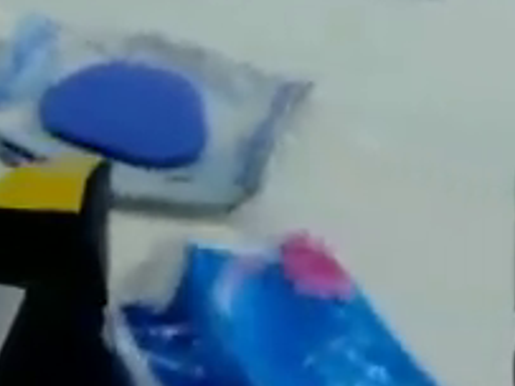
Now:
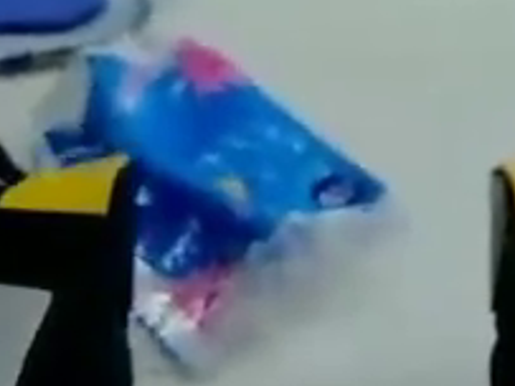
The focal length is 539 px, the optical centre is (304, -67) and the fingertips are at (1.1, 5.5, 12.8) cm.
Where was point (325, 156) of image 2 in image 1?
out of view
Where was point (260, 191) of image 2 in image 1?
out of view
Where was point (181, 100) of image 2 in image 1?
[282, 302]
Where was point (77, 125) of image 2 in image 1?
[165, 306]
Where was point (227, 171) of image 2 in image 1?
out of view
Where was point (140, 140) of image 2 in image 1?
[235, 347]
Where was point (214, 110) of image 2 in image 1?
[315, 318]
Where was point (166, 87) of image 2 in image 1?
[267, 285]
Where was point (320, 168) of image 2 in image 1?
out of view
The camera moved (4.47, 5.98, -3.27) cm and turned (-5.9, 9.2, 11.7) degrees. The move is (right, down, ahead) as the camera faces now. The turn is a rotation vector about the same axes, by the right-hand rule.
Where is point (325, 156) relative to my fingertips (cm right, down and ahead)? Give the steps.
Same point in image 1: out of view, so can't triangulate
Depth by eye ≈ 21.0 cm
Right of the camera ≈ 0.9 cm
Down from the camera ≈ 9.2 cm
Offset = (right, down, depth) - fingertips = (0.9, 9.2, 21.0) - (1.1, 5.5, 12.8) = (-0.2, 3.7, 8.2) cm
Between the fingers? no
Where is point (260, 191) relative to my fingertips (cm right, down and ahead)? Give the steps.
Same point in image 1: out of view, so can't triangulate
Depth by eye ≈ 19.0 cm
Right of the camera ≈ -1.7 cm
Down from the camera ≈ 9.9 cm
Offset = (right, down, depth) - fingertips = (-1.7, 9.9, 19.0) - (1.1, 5.5, 12.8) = (-2.8, 4.4, 6.2) cm
Between the fingers? no
